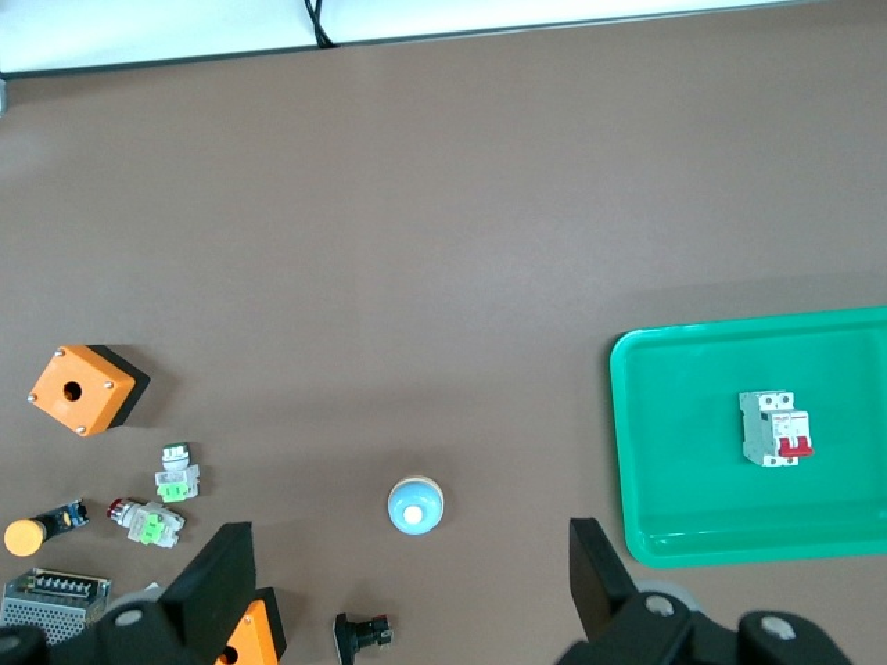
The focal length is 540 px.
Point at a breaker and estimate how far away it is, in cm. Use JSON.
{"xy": [774, 426], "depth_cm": 53.7}
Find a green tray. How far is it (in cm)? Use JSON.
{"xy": [700, 506], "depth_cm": 60.4}
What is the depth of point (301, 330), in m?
0.624
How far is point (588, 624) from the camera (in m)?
0.128
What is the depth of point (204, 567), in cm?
12.3
